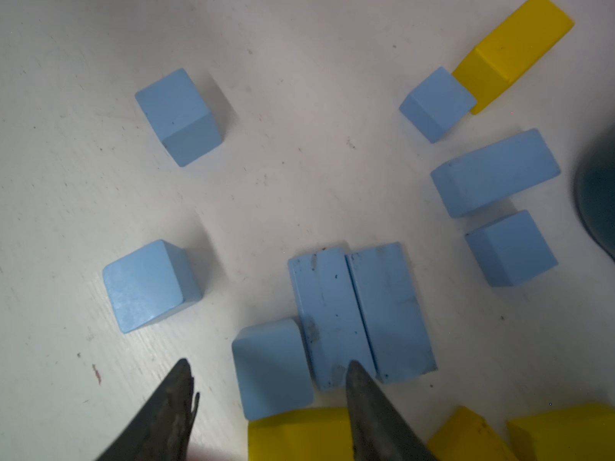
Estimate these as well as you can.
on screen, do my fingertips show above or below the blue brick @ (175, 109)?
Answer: below
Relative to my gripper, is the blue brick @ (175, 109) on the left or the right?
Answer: left
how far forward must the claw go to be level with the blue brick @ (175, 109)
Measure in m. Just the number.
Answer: 0.082
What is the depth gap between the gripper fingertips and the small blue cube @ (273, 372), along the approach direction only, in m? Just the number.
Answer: 0.013
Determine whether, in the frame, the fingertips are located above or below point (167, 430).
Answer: above
